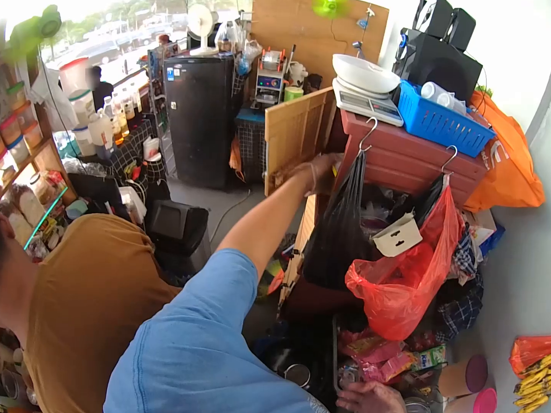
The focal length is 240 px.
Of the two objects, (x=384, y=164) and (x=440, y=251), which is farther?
(x=384, y=164)

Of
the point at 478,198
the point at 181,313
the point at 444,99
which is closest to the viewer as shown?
the point at 181,313

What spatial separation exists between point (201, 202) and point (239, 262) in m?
2.124

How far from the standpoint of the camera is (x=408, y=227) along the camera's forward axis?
441 mm

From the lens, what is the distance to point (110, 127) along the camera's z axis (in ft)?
2.542

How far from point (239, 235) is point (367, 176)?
292 mm

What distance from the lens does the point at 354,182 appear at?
442 mm

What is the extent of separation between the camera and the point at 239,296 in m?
0.307

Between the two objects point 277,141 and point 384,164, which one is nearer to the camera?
point 384,164

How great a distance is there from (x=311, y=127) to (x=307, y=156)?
0.105 meters

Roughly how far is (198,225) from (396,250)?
1.160 meters

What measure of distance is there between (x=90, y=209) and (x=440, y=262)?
3.969 ft

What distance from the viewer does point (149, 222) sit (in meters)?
1.247

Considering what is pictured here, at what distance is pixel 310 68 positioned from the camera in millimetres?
1898

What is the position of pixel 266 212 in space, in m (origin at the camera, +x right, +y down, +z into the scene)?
(-0.016, 0.012, 0.450)

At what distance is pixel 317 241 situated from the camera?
52.1cm

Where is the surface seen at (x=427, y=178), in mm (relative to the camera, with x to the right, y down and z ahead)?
(339, -62, 445)

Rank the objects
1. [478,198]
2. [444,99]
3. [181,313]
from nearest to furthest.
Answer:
1. [181,313]
2. [444,99]
3. [478,198]

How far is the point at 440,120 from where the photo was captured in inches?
14.85

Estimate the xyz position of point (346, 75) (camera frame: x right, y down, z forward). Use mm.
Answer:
(165, -307, 472)

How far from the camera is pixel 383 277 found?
47.6 cm

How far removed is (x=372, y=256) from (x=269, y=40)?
6.607ft
